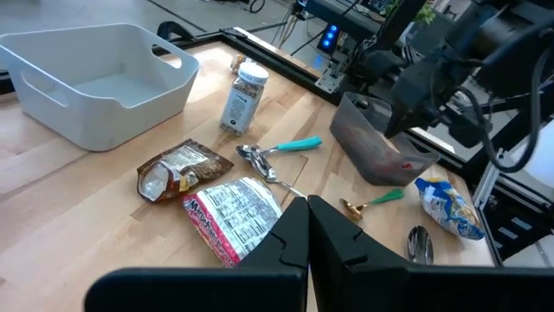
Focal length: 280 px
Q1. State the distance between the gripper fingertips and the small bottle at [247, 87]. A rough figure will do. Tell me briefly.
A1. Something like 0.33 m.

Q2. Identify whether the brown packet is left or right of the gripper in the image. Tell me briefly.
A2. My answer: left.

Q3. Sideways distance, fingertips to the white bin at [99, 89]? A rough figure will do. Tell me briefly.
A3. 0.28 m left.

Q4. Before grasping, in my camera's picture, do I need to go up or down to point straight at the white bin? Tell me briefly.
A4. In the picture, up.

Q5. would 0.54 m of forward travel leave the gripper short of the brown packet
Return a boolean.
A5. false

